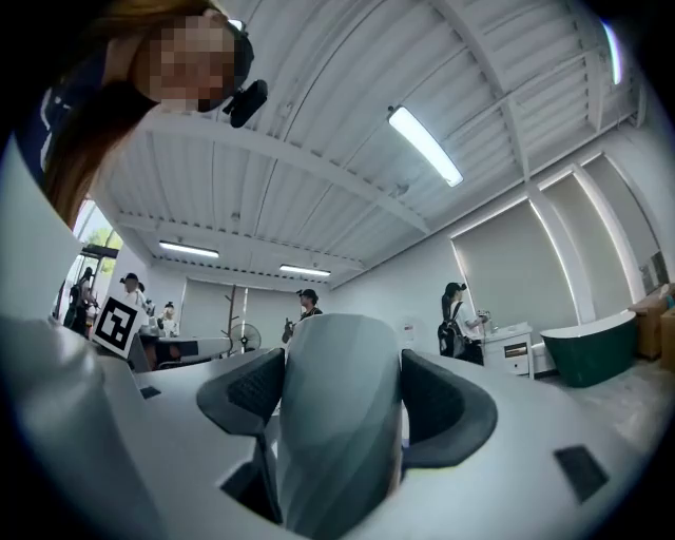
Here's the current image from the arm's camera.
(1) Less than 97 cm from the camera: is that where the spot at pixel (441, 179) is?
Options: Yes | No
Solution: No
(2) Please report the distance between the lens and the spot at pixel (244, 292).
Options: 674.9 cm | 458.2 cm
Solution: 458.2 cm
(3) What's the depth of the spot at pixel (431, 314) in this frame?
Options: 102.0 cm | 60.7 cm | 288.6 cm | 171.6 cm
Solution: 288.6 cm
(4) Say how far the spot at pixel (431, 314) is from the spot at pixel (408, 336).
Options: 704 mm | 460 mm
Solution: 704 mm
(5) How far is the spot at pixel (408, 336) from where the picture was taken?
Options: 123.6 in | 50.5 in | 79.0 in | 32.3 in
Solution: 123.6 in
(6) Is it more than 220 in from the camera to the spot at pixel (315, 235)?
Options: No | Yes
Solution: No
